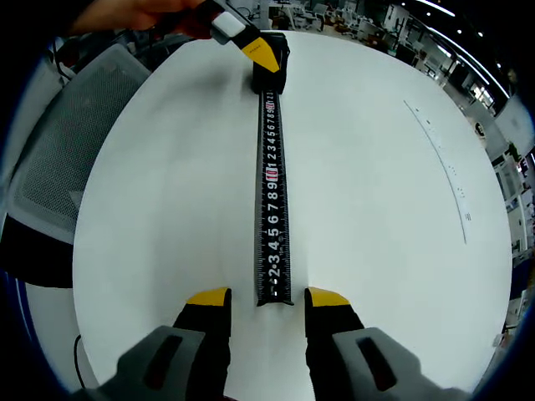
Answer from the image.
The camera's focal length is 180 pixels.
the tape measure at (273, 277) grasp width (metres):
0.024
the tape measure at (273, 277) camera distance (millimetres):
116
